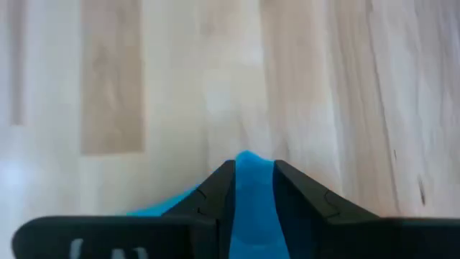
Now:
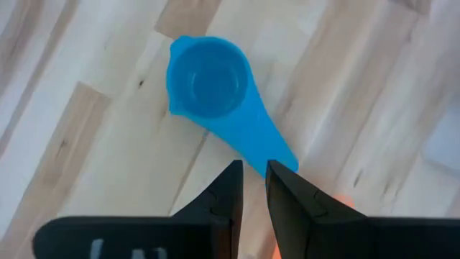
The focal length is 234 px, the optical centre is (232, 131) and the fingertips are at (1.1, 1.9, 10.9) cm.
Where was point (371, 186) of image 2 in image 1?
[447, 197]
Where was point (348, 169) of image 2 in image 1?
[403, 185]
